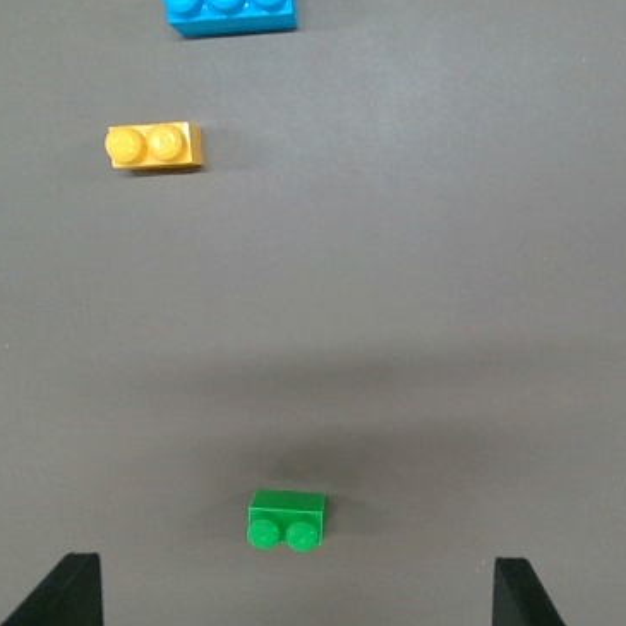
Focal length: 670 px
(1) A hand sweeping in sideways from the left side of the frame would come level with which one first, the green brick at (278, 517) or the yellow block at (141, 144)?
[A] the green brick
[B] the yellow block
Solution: [B] the yellow block
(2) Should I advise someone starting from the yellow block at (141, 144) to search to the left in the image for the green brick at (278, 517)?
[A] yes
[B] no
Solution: [B] no
